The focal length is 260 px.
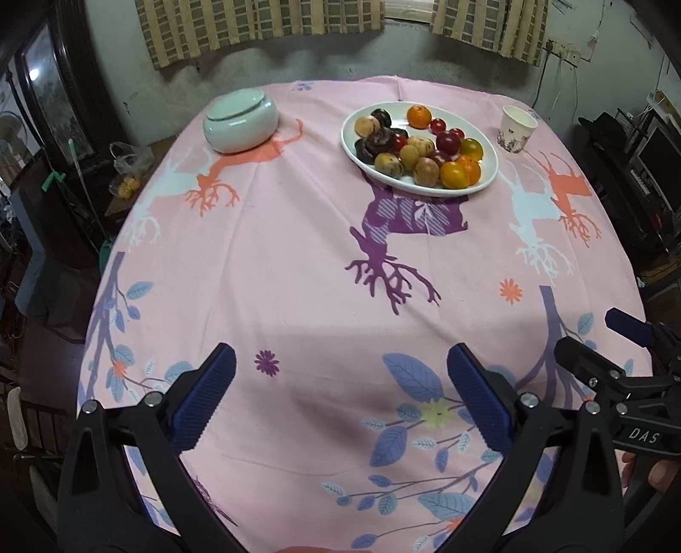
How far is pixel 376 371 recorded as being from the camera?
0.240 meters

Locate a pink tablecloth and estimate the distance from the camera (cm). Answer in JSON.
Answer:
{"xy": [297, 255], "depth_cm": 30.2}

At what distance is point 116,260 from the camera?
0.292m

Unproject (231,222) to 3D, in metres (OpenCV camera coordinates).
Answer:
(-0.146, -0.065, 0.326)

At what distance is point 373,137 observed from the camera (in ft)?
1.076

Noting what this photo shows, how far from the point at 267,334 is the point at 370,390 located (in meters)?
0.118

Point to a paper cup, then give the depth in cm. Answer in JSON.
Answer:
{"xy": [516, 127], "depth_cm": 32.4}

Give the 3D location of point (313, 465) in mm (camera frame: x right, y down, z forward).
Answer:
(-25, 182, 195)

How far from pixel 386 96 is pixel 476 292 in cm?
44.9

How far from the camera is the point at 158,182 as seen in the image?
14.51 inches

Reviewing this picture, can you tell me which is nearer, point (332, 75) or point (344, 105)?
point (344, 105)

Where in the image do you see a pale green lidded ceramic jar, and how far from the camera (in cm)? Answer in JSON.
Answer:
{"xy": [240, 121], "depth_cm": 35.3}

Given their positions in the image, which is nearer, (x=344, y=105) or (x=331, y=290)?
(x=331, y=290)

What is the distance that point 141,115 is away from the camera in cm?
85.6

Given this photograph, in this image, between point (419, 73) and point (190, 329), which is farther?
point (419, 73)

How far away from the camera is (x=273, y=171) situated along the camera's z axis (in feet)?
1.214

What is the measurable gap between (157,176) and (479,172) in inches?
21.30

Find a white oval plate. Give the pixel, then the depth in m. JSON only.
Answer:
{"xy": [489, 168], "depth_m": 0.340}

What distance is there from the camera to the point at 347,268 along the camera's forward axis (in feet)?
0.962

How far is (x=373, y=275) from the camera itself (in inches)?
11.21

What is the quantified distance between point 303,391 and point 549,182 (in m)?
0.515
